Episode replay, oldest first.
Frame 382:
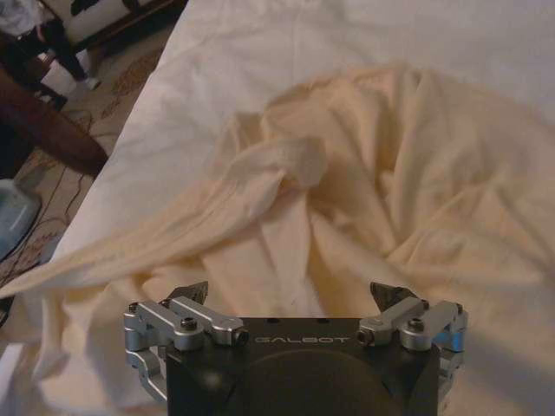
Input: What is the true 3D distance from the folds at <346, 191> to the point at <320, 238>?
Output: about 6.2 cm
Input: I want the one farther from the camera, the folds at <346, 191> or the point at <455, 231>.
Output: the folds at <346, 191>
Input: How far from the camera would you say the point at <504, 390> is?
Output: about 21.1 cm
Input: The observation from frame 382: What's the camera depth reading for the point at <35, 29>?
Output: about 292.0 cm
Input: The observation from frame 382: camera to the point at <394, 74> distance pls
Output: about 39.3 cm
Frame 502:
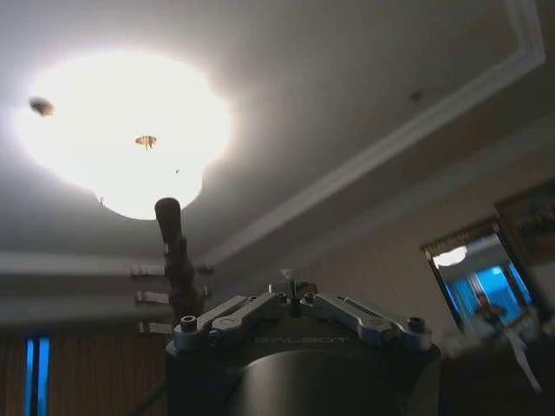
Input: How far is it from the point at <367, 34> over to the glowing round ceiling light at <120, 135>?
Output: about 150.3 cm
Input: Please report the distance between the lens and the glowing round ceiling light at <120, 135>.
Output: about 199.1 cm
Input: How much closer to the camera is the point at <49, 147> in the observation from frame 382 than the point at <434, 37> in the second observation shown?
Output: 118.1 cm
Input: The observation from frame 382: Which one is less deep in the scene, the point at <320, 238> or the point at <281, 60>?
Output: the point at <320, 238>
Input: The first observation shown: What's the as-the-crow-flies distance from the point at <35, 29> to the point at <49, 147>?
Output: about 301.2 cm
